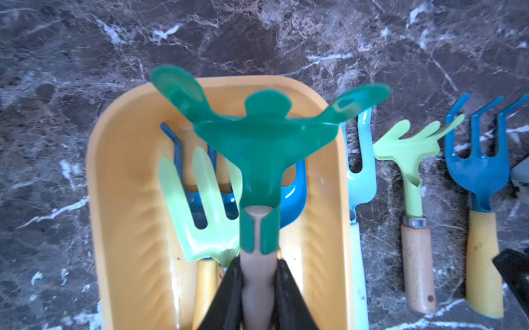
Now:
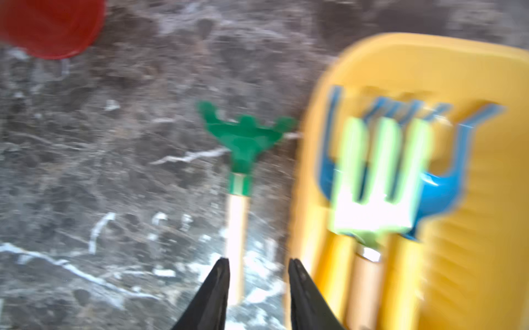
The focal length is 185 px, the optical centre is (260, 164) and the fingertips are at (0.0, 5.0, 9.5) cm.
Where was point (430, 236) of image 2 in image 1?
[303, 240]
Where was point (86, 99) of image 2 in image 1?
out of view
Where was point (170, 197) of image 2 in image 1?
[43, 255]
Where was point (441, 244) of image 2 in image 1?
[308, 247]
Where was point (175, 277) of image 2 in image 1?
out of view
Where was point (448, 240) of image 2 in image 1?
[310, 242]
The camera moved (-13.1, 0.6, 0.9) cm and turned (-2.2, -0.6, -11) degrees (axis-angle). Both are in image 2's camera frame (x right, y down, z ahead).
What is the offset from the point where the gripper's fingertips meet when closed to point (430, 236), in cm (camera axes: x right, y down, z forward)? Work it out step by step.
In image 1: (303, 240)
Lens distortion: small
With the camera's turn undone = (303, 240) rotated by (2.2, 0.6, 11) degrees = (290, 239)
Shift in x = 290 - 430 = -140 px
Pixels from centre = 290 - 260 = 30 px
Depth = (focal length * move right - pixels from centre * move ahead) / shift = (185 * (-13.1) - 30 * 0.9) / (-140) = (-2423.5 - 27) / (-140) = -2450.5 / (-140) = 17.5 cm
Right of the camera ≈ 16.2 cm
Down from the camera ≈ 6.5 cm
From the fingertips = (right, down, depth) - fingertips = (16.2, 6.5, 17.5) - (0.0, 5.0, 9.5) = (16.2, 1.5, 8.0) cm
Between the fingers? no
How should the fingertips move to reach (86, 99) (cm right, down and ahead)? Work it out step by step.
In image 1: out of view, so can't triangulate
Depth ≈ 15.6 cm
Right of the camera ≈ -14.6 cm
Down from the camera ≈ -5.2 cm
From the fingertips = (right, down, depth) - fingertips = (-14.6, -5.2, 15.6) - (0.0, 5.0, 9.5) = (-14.6, -10.2, 6.1) cm
Between the fingers? no
